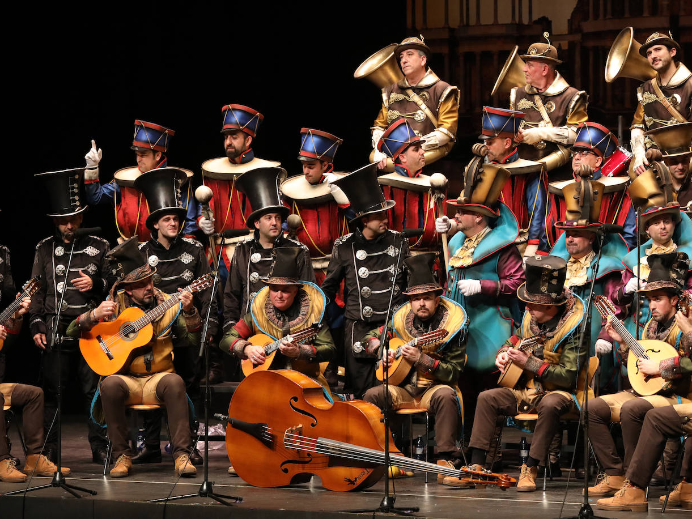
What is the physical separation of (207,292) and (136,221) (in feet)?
6.44

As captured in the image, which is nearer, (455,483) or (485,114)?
(455,483)

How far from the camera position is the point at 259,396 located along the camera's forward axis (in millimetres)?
12719

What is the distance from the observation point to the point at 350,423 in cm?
1195

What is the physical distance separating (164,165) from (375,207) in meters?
3.35

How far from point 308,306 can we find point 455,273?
43.8 inches

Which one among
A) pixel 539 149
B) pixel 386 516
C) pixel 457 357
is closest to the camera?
pixel 386 516

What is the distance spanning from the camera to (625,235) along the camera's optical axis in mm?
14812

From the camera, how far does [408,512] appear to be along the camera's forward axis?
10742 mm

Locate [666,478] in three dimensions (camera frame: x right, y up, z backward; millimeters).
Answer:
(1742, -1191, -11851)

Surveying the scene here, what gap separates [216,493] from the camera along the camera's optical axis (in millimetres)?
11805

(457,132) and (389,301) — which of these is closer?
(389,301)

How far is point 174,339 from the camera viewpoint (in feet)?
47.4

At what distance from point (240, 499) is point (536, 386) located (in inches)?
84.7

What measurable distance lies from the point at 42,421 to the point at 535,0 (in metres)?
6.65

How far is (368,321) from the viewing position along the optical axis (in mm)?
14242

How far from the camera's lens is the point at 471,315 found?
1420 centimetres

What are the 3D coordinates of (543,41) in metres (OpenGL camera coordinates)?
(1.64, 1.82, -18.16)

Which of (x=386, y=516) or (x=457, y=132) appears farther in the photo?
(x=457, y=132)

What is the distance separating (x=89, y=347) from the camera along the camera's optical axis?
46.6 ft

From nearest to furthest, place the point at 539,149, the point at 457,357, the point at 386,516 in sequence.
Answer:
the point at 386,516
the point at 457,357
the point at 539,149

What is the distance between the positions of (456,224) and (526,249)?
864 mm

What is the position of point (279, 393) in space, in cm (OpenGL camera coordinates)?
(-39, -77, -1255)
